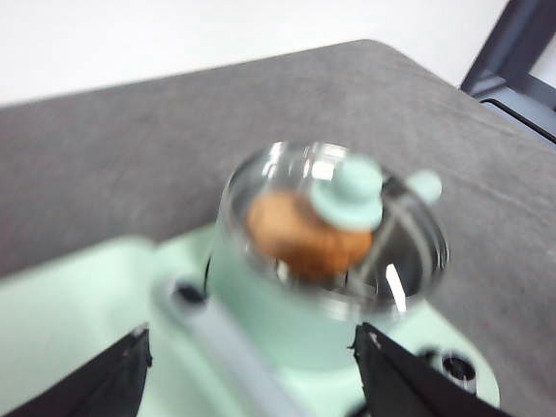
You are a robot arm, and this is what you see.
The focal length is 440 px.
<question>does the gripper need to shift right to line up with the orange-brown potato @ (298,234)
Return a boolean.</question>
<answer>True</answer>
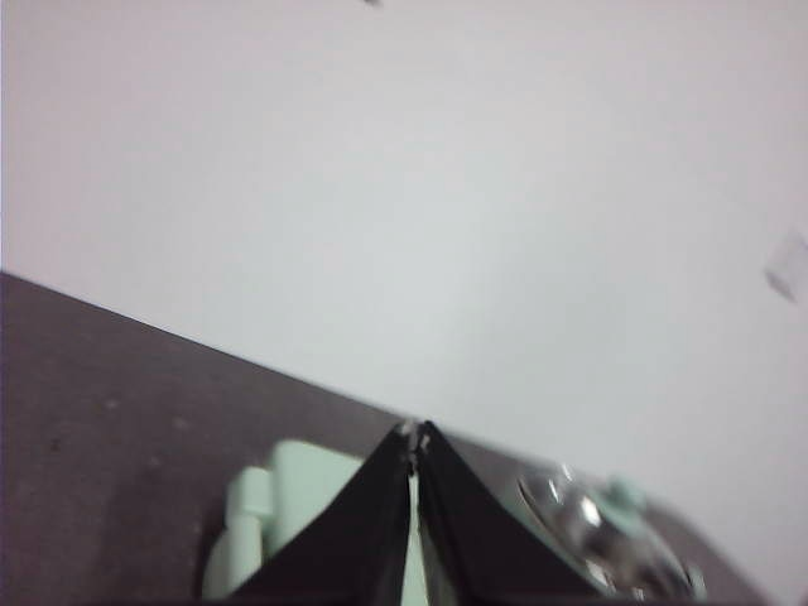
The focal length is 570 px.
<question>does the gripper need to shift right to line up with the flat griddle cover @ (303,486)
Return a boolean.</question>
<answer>False</answer>
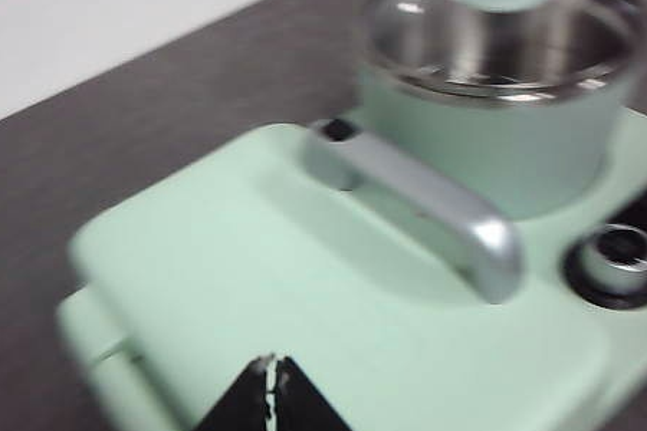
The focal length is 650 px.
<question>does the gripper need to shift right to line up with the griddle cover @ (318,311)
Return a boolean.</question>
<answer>True</answer>
